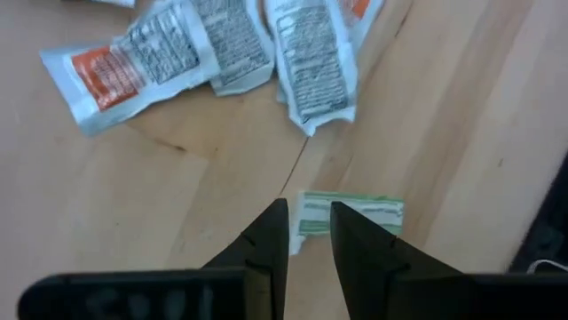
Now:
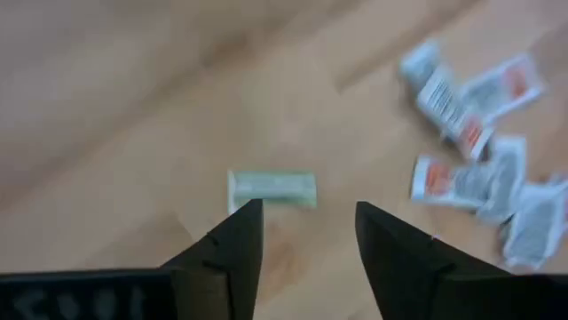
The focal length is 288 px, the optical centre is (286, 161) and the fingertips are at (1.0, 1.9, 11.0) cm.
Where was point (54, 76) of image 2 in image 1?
out of view
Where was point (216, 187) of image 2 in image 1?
out of view
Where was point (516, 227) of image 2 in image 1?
[288, 72]
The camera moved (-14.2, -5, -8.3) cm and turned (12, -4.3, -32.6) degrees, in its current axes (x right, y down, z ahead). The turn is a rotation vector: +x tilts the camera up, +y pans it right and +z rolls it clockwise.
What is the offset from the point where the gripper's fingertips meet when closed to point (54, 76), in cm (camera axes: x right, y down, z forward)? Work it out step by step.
Same point in image 1: out of view, so can't triangulate
Depth ~ 16.8 cm
Right of the camera ~ -13.7 cm
Down from the camera ~ -5.0 cm
Offset = (right, down, depth) - fingertips = (-13.7, -5.0, 16.8) - (1.0, 1.9, 11.0) = (-14.7, -6.9, 5.8) cm
Between the fingers? no
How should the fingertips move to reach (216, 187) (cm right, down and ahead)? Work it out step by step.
Same point in image 1: out of view, so can't triangulate
Depth ~ 18.4 cm
Right of the camera = (x - centre x) * depth / focal length = (216 - 286) * 18.4 / 288 = -4.5 cm
Down from the camera = (y - centre y) * depth / focal length = (187 - 161) * 18.4 / 288 = 1.7 cm
Offset = (right, down, depth) - fingertips = (-4.5, 1.7, 18.4) - (1.0, 1.9, 11.0) = (-5.5, -0.2, 7.4) cm
Between the fingers? no
